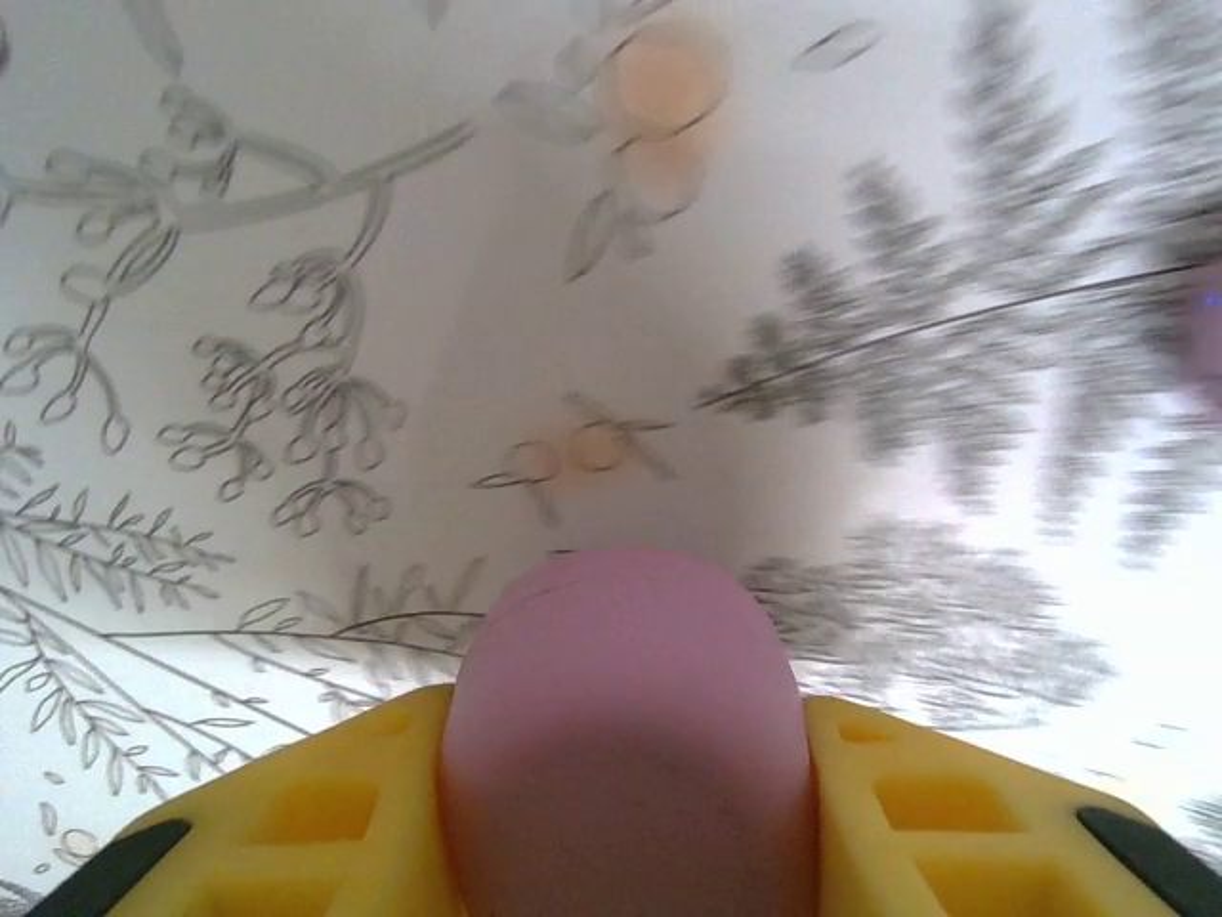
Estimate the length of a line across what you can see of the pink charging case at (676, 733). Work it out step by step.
Real size ≈ 3.5 cm
Endpoints: (445, 733), (804, 733)
Size in the image = 804 - 445 = 359 px
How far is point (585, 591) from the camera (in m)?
0.076
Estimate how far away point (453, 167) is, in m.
0.086
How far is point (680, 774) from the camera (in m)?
0.066
